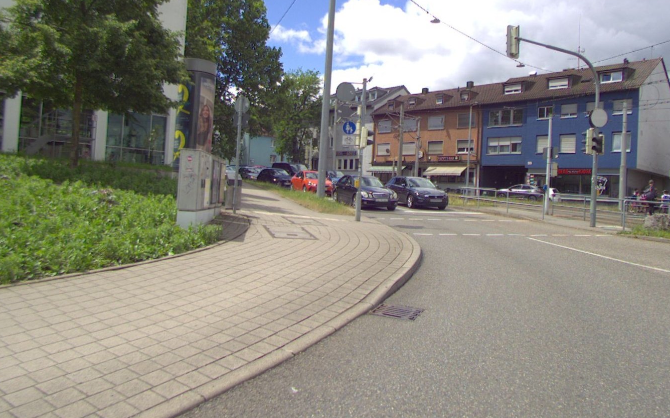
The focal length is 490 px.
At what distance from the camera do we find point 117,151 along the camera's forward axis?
2471cm

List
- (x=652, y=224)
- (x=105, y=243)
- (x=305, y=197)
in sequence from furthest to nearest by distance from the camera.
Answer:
(x=305, y=197) → (x=652, y=224) → (x=105, y=243)

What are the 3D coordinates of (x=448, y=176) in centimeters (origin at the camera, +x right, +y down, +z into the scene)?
(1258, -344, 5500)

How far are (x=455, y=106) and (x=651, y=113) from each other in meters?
18.2

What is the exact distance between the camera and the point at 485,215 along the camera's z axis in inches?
749

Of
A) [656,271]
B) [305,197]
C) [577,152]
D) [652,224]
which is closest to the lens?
[656,271]

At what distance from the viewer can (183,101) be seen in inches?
737

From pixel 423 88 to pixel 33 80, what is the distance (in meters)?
54.5

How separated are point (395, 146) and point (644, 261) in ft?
168

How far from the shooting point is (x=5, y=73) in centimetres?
1233

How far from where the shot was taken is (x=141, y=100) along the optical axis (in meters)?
15.3

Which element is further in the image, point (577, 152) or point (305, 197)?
point (577, 152)

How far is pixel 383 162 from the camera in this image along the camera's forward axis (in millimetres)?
61659

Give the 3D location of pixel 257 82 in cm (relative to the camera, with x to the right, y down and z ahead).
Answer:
(-625, -988, 3948)

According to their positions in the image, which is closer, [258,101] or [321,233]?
[321,233]

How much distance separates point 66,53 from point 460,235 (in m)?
11.7

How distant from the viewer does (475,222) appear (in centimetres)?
1651

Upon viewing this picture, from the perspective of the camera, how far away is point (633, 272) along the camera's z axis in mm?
8386

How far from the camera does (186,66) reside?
18.6m

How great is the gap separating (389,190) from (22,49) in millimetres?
13643

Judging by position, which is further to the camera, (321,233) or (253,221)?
(253,221)

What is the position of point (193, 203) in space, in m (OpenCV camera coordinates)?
(-2.60, -0.10, 9.03)

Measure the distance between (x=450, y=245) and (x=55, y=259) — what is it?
755cm
